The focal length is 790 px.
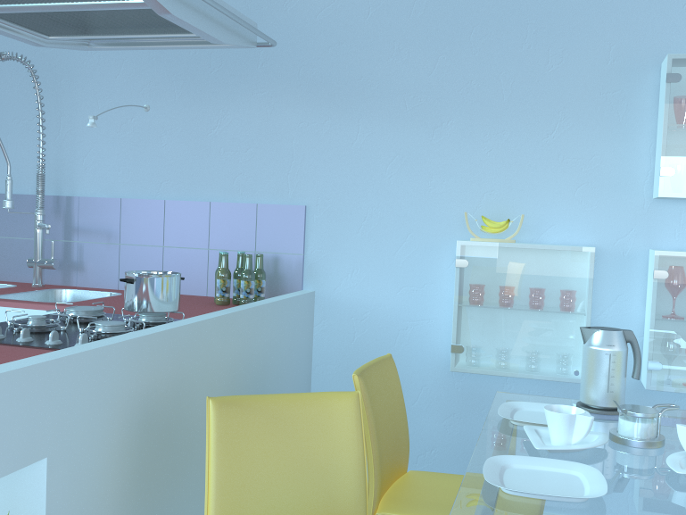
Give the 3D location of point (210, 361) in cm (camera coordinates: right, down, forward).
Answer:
(-36, 28, 211)

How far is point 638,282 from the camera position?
2.70 m

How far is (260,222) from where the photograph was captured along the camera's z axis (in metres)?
3.04

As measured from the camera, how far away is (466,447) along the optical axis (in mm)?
2873

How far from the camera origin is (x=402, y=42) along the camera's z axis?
2.88 m

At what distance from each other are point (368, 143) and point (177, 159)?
0.78 m

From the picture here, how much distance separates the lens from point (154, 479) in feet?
6.07

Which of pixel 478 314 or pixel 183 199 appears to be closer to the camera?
pixel 478 314

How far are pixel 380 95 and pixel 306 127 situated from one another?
1.00 ft

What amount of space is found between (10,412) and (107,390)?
30 cm

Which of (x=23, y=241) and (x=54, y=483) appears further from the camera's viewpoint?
(x=23, y=241)

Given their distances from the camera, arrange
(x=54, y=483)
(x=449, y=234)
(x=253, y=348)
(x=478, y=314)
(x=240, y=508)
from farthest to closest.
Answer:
(x=449, y=234), (x=478, y=314), (x=253, y=348), (x=240, y=508), (x=54, y=483)

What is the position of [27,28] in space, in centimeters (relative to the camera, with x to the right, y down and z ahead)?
(-87, -63, 217)

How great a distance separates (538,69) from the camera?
2.76 m

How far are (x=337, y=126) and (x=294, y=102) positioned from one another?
7.6 inches

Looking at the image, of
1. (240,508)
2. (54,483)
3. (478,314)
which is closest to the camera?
(54,483)

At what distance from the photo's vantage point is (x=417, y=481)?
7.08ft

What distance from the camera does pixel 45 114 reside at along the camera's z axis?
328cm

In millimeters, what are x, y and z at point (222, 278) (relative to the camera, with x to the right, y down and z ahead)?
(-427, 76, 2803)

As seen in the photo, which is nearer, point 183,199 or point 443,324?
point 443,324

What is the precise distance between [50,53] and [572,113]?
6.89 feet

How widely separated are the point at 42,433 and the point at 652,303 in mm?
1903

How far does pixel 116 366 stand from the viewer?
65.3 inches
